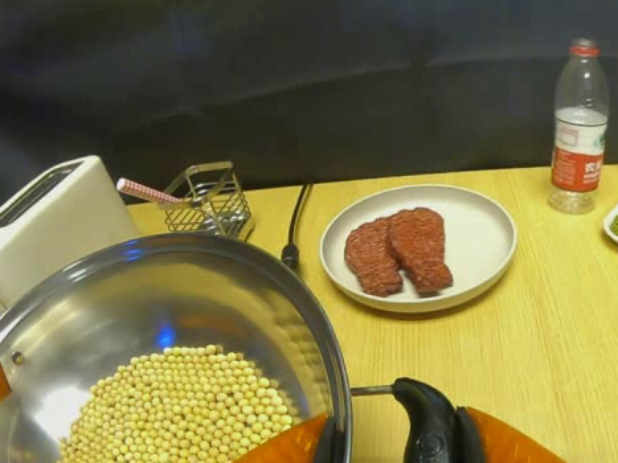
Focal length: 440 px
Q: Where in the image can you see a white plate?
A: (482,240)
